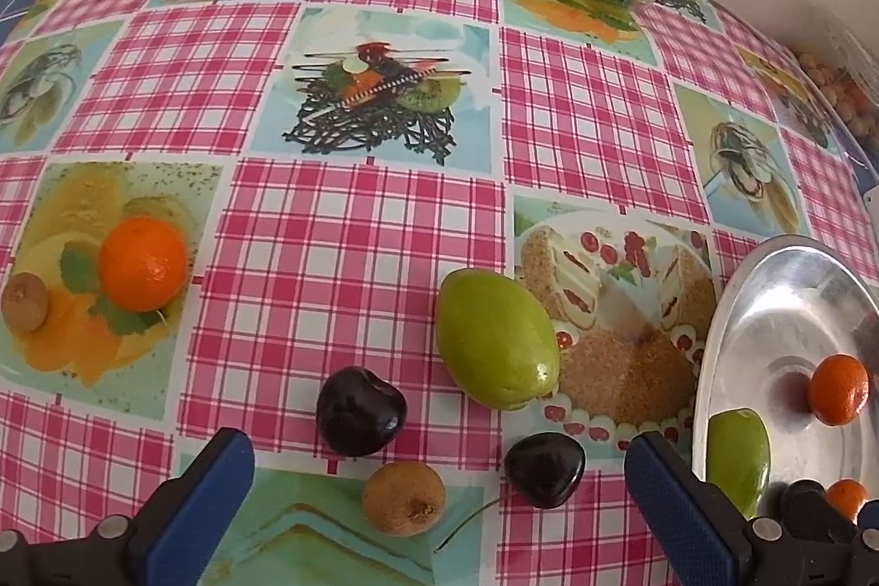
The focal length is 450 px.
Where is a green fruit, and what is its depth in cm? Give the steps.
Position in the image: (494, 331)
Edges: (458, 269), (529, 400)
Span in pixels = sqrt((529 - 458)**2 + (400 - 269)**2) = 149 px
Actual span ~ 5.0 cm
Distance from the camera = focal length * actual span / span in pixels = 450 * 5.0 / 149 = 15.1 cm
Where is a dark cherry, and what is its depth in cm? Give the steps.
Position in the image: (361, 410)
Edges: (326, 380), (388, 442)
Span in pixels = sqrt((388 - 326)**2 + (442 - 380)**2) = 88 px
Actual span ~ 2.8 cm
Distance from the camera = focal length * actual span / span in pixels = 450 * 2.8 / 88 = 14.3 cm
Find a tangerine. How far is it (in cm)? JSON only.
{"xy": [142, 265], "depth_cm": 13.2}
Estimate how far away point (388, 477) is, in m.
0.130
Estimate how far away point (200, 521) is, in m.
0.075
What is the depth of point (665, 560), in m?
0.149
